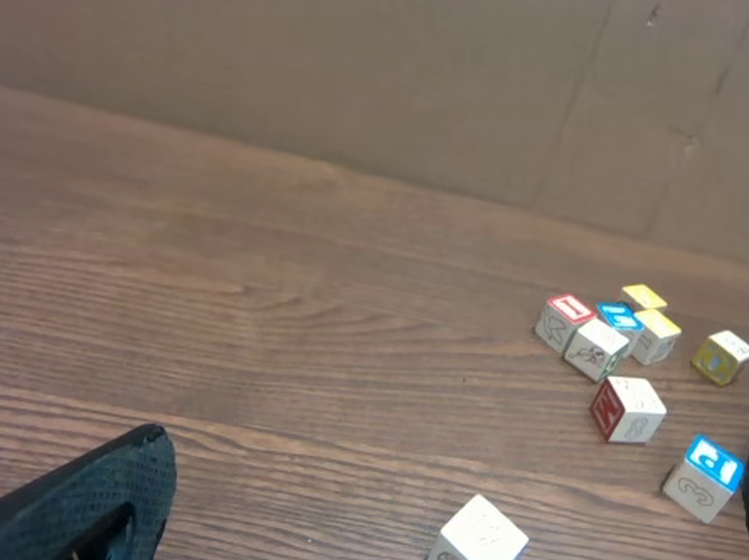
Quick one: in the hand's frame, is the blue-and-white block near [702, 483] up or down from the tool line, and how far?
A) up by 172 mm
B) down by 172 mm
B
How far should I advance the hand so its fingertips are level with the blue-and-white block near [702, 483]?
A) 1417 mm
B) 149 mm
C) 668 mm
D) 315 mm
B
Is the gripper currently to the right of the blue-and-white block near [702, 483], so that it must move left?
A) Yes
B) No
B
